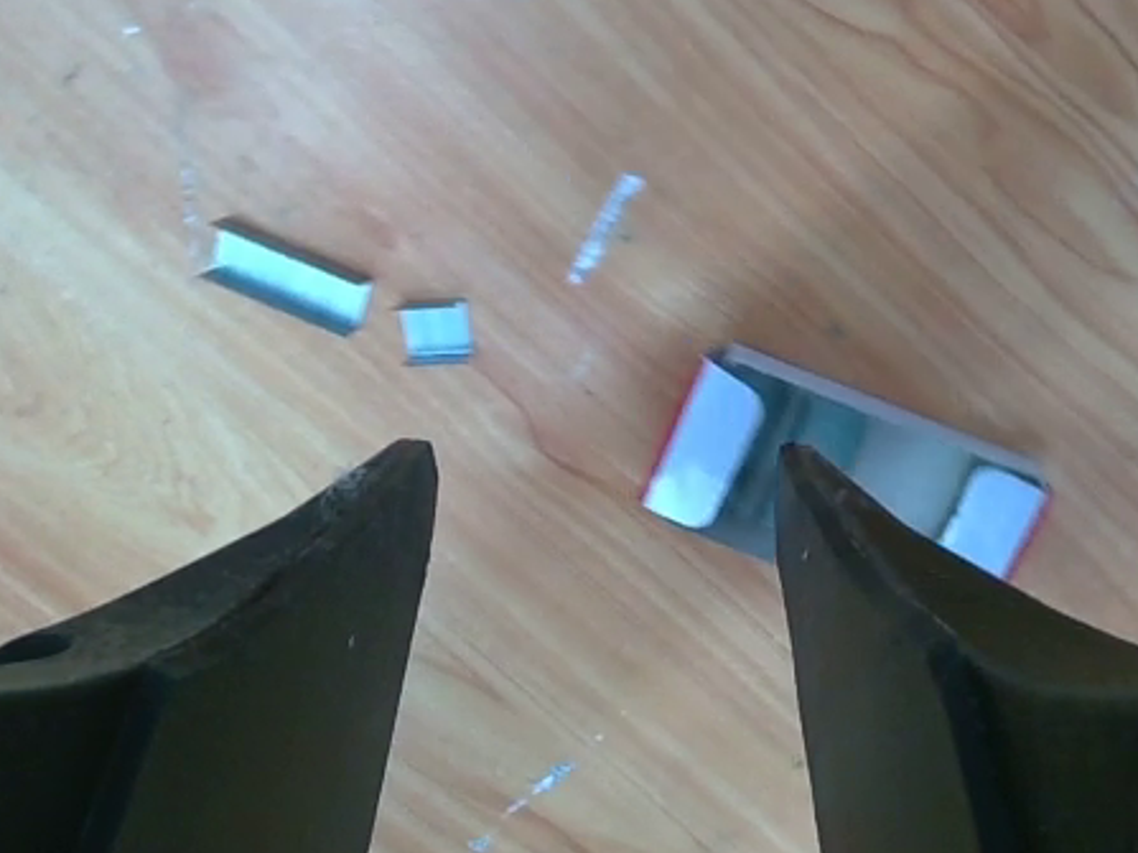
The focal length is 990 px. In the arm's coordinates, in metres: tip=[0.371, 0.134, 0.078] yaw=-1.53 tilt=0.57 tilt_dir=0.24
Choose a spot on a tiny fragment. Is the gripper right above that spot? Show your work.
Tiny fragment: pixel (276, 273)
Where the gripper would land: (648, 340)
Offset right in the picture ≈ -0.081 m
Offset up in the picture ≈ 0.011 m
Picture right, in the arm's axes = (cos(yaw), sin(yaw)) = (cos(-1.53), sin(-1.53)) = (0.041, -0.999)
Picture up, in the arm's axes = (-sin(yaw), cos(yaw)) = (0.999, 0.041)
Move = offset right · picture right + offset up · picture up = -0.081 · (0.041, -0.999) + 0.011 · (0.999, 0.041) = (0.008, 0.081) m
Goal = tip + move = (0.371, 0.134) + (0.008, 0.081) = (0.379, 0.215) m
Length of the move = √(0.008² + 0.081²) = 0.081 m
Lined up (within 0.02 m)? 0.081 ≥ 0.02, so no
